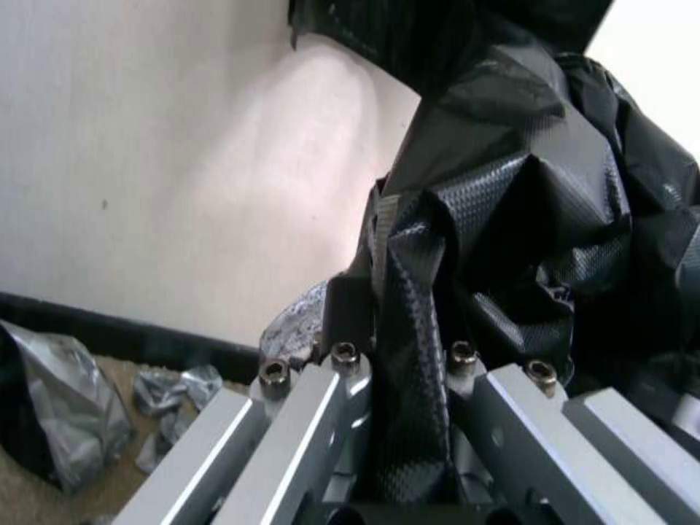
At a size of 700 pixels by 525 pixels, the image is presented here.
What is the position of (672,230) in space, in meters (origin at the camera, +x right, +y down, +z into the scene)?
(0.115, -0.009, 0.125)

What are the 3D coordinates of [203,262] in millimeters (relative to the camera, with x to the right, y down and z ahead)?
(-176, -1, 421)

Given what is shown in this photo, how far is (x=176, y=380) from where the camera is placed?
466 mm

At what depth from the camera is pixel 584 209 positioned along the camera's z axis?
0.11 metres

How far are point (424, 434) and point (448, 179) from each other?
54mm

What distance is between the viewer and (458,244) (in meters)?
0.10

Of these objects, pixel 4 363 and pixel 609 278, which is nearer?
pixel 609 278

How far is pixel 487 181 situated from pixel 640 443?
58mm

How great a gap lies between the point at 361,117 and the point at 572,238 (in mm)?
299

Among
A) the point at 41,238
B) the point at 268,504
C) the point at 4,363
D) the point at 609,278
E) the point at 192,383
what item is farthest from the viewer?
the point at 192,383

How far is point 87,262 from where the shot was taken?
1.275ft

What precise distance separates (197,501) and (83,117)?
362 millimetres

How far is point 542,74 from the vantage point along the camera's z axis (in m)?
0.13

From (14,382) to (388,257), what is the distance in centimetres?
36.9

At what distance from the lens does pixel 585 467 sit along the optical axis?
0.06 m

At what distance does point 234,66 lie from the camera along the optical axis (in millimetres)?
332

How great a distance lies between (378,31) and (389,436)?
1.005 feet

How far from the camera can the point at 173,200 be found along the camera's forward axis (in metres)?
0.38

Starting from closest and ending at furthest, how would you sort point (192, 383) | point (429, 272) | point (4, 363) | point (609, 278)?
point (429, 272), point (609, 278), point (4, 363), point (192, 383)

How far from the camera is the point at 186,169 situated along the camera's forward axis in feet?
1.20

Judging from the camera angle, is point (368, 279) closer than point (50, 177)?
Yes

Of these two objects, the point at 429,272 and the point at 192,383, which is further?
the point at 192,383

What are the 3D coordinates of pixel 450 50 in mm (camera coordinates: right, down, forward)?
(87, -140, 309)
